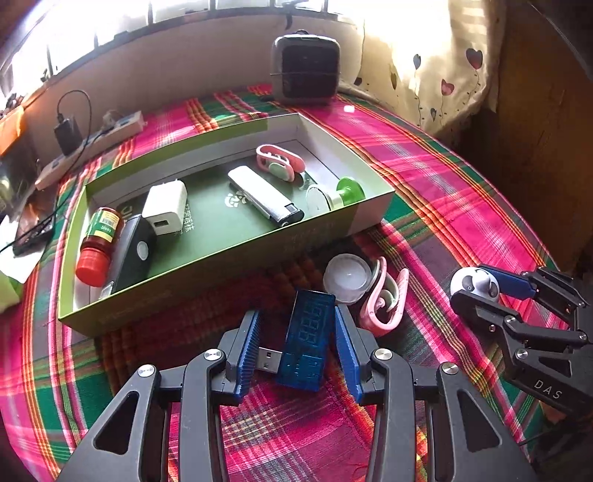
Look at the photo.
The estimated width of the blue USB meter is 2.2 centimetres.
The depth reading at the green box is 10.7 centimetres.
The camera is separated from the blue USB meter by 10.8 centimetres.
